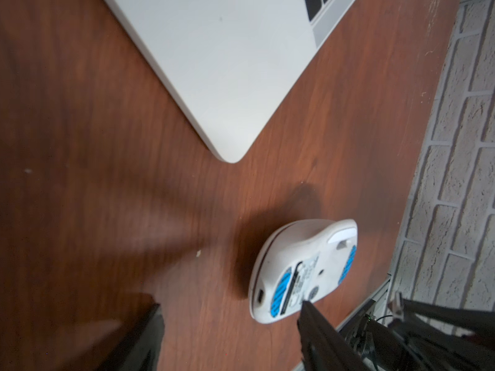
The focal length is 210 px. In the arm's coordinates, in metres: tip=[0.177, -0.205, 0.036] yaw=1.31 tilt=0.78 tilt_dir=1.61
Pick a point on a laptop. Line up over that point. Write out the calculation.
Laptop: at (228, 54)
Going straight down, the gripper lands at: (202, 281)
Offset right in the image: about 0.015 m
Offset up in the image: about 0.103 m
Image right, in the arm's axes = (cos(yaw), sin(yaw)) = (cos(1.31), sin(1.31)) = (0.258, 0.966)
Image up, in the arm's axes = (-sin(yaw), cos(yaw)) = (-0.966, 0.258)
Move = offset right * image right + offset up * image up = 0.015 * (0.258, 0.966) + 0.103 * (-0.966, 0.258) = (-0.096, 0.041) m
New position = tip + move = (0.177, -0.205) + (-0.096, 0.041) = (0.081, -0.164) m
Length of the move = sqrt((-0.096)^2 + 0.041^2) = 0.104 m
Lined up before moving (within 0.02 m)? 0.104 >= 0.02, so no
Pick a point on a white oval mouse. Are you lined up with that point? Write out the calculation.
White oval mouse: at (307, 254)
Going straight down, the gripper lands at: (202, 281)
Offset right in the image: about 0.057 m
Offset up in the image: about 0.005 m
Image right, in the arm's axes = (cos(yaw), sin(yaw)) = (cos(1.31), sin(1.31)) = (0.258, 0.966)
Image up, in the arm's axes = (-sin(yaw), cos(yaw)) = (-0.966, 0.258)
Move = offset right * image right + offset up * image up = 0.057 * (0.258, 0.966) + 0.005 * (-0.966, 0.258) = (0.010, 0.056) m
New position = tip + move = (0.177, -0.205) + (0.010, 0.056) = (0.187, -0.149) m
Length of the move = sqrt(0.010^2 + 0.056^2) = 0.057 m
Lined up (within 0.02 m)? 0.057 >= 0.02, so no
